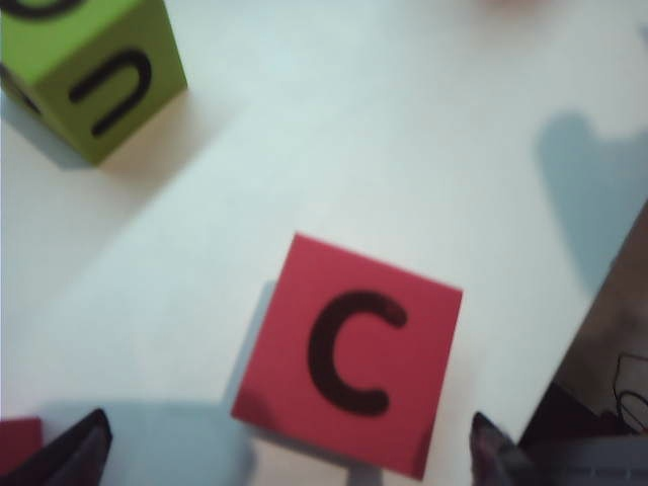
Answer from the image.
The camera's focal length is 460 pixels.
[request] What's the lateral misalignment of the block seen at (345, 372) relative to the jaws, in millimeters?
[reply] 12 right
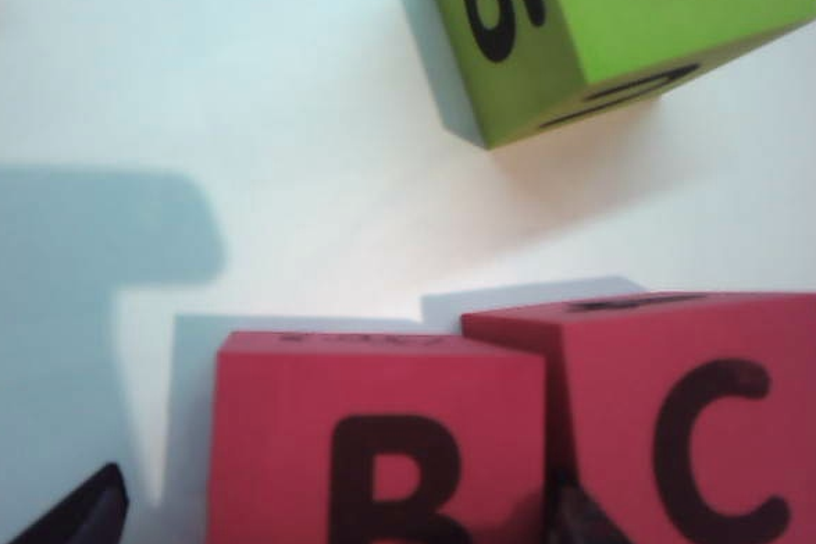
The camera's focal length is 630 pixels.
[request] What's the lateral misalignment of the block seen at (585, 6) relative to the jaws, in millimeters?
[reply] 41 right
